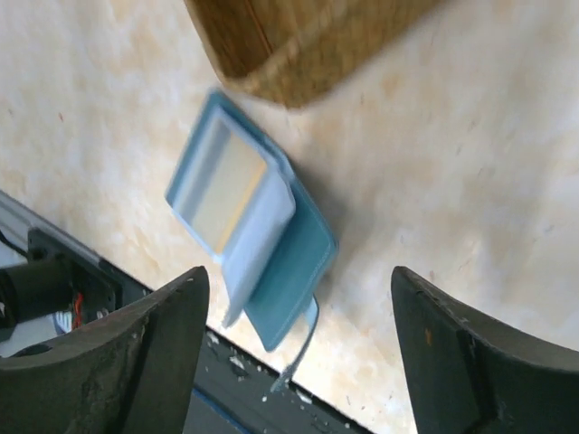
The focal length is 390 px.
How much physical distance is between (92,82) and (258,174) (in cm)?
23.2

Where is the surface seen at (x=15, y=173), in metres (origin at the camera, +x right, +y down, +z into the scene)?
(-0.358, -0.057, 0.529)

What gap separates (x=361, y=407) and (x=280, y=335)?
0.228 ft

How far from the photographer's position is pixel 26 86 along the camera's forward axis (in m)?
0.470

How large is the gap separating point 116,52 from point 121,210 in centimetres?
14.3

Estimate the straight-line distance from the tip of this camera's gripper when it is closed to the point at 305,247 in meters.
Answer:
0.088

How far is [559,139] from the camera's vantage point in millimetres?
164

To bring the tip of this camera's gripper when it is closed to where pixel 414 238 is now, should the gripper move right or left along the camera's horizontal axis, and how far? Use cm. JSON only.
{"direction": "right", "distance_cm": 6.4}

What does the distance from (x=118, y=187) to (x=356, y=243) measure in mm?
255

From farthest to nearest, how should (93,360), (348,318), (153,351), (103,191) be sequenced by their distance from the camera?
(103,191)
(348,318)
(153,351)
(93,360)

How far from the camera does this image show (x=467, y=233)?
0.193m

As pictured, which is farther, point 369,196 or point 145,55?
point 145,55

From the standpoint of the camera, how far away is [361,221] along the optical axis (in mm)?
229

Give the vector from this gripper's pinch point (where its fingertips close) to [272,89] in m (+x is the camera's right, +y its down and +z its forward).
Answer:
(-0.012, -0.083, 0.040)

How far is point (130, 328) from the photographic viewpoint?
0.286ft

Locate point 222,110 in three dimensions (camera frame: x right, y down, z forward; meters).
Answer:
(-0.046, -0.073, 0.273)

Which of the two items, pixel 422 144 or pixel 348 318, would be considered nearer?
pixel 422 144

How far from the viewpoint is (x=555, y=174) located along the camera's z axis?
0.167m

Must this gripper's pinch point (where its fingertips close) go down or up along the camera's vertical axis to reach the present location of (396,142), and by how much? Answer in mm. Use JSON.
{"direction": "up", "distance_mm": 62}

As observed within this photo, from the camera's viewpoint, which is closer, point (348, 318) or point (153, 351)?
point (153, 351)

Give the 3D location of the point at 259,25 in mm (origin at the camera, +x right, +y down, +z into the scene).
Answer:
(-19, -121, 248)

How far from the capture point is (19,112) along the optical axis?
19.38 inches

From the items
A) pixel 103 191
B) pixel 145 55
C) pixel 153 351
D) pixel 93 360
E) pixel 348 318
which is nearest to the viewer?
pixel 93 360

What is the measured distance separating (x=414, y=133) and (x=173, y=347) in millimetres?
157

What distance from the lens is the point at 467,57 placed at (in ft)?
0.596

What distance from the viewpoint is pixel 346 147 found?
8.98 inches

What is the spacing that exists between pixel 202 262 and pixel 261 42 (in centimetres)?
17.5
